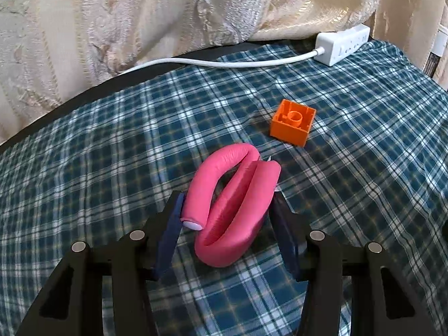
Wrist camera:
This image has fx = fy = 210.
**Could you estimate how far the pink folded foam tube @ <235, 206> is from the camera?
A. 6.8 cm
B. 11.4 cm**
B.

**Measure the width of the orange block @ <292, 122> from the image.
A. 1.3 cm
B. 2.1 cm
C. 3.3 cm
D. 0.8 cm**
C.

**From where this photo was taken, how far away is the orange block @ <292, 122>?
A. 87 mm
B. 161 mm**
B.

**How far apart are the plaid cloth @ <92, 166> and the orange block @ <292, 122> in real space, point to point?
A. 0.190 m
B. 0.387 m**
A.

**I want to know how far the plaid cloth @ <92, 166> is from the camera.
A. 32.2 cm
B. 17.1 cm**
B.

